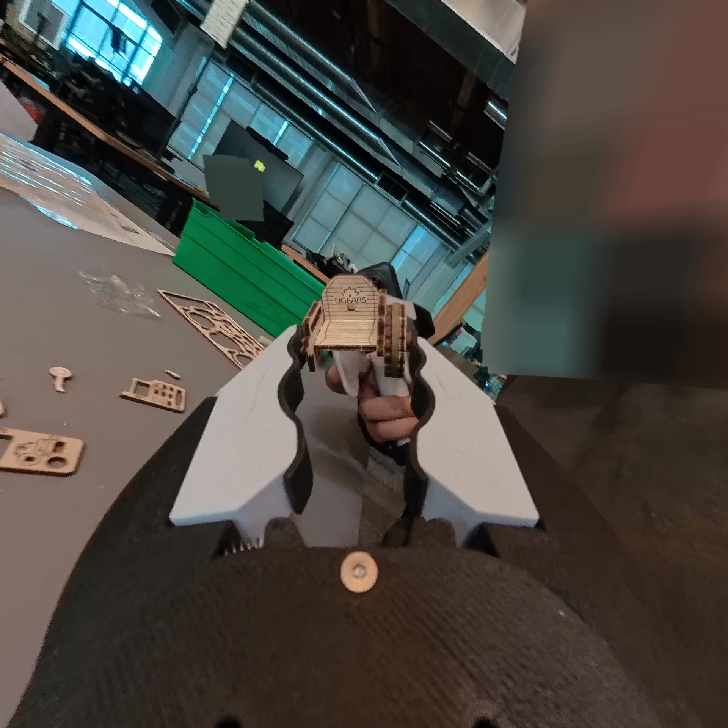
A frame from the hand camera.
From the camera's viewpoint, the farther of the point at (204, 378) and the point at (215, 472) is the point at (204, 378).
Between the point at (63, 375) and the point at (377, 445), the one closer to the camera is the point at (63, 375).
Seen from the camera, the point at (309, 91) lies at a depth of 458 centimeters.
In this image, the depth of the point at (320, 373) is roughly 49 centimeters.
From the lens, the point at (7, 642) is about 9 centimeters away.
